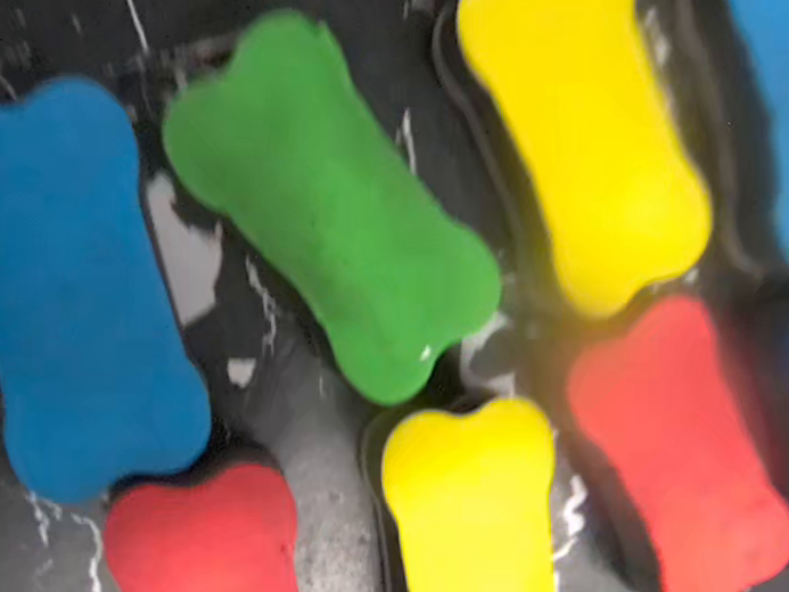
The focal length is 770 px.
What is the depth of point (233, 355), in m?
0.17
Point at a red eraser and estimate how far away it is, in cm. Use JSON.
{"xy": [200, 544], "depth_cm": 15.0}
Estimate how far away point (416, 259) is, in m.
0.15
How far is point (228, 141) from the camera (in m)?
0.14
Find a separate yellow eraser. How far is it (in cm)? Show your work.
Position in the image: (557, 56)
Edge pixels: (515, 149), (662, 88)
Size in the image = √((662 − 515)² + (149 − 88)²) = 159 px
Real size ≈ 3.5 cm
Distance = focal length × real size / size in the image = 770 × 3.5 / 159 = 16.9 cm
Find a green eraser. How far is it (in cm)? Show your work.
Position in the image: (284, 155)
Edge pixels: (224, 69), (455, 344)
Size in the image = √((455 − 224)² + (344 − 69)²) = 359 px
Real size ≈ 6.7 cm
Distance = focal length × real size / size in the image = 770 × 6.7 / 359 = 14.4 cm
